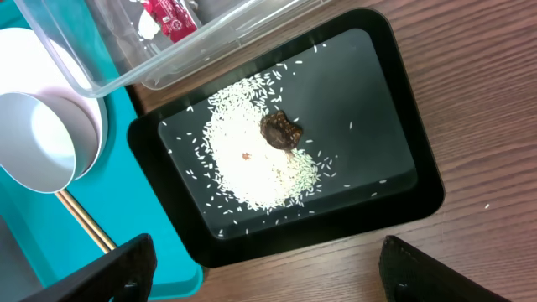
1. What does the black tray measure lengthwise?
271 mm.
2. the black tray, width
193 mm.
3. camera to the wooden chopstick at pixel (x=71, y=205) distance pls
382 mm.
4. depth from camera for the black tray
257 mm.
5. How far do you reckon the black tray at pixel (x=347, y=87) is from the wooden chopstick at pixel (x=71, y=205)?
399 mm.
